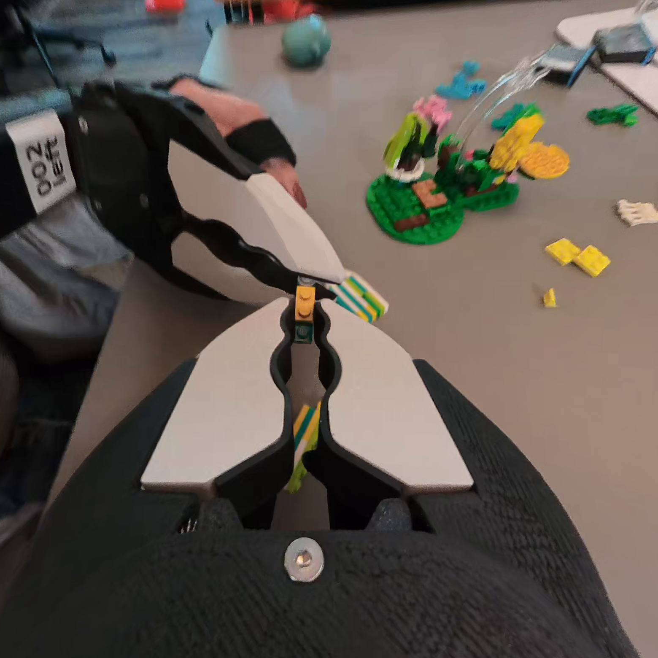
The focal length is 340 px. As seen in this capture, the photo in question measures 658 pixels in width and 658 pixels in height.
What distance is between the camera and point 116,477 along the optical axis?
0.06m

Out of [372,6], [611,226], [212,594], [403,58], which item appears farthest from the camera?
[372,6]

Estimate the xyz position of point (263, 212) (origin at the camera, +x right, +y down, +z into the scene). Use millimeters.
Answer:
(-27, -47, 135)

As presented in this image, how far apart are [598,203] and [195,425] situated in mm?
312

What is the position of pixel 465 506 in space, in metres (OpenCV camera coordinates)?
(0.024, 0.032, 0.063)

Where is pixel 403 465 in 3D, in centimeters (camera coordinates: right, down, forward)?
(1.4, 2.7, 6.9)

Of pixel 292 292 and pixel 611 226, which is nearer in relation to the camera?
pixel 292 292

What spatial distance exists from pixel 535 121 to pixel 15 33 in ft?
9.92

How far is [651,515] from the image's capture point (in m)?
0.16

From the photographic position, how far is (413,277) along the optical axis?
9.05 inches

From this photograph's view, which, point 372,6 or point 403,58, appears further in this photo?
point 372,6

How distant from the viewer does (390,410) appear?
0.08 meters

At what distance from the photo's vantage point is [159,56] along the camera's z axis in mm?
2012

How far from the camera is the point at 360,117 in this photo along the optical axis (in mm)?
326

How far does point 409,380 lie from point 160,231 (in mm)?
148

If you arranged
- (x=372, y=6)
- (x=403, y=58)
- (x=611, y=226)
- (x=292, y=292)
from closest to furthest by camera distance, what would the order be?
(x=292, y=292)
(x=611, y=226)
(x=403, y=58)
(x=372, y=6)

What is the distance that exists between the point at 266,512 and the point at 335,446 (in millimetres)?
114

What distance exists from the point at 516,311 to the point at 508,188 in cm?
10.5

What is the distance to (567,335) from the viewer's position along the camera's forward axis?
207mm

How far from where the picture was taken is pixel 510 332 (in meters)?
0.21

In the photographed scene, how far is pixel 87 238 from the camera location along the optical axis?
275 millimetres

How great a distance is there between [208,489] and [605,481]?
0.619 feet

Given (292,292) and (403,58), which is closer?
(292,292)
